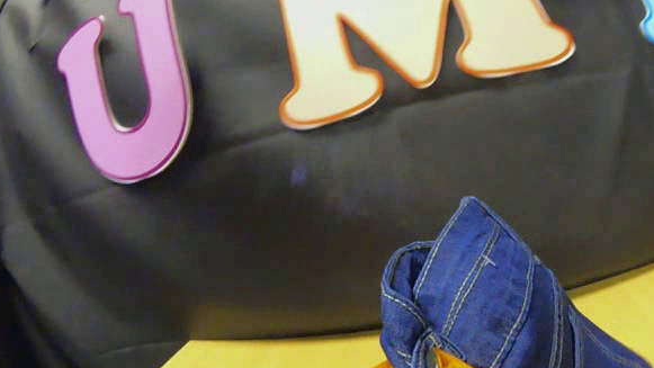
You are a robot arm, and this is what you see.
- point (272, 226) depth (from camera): 19.8 inches
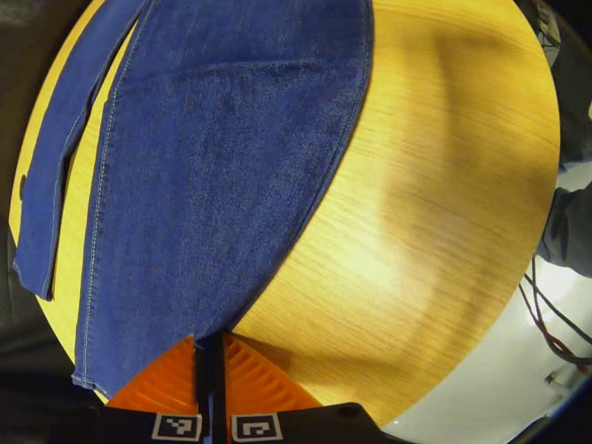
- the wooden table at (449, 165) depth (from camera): 3.6 inches
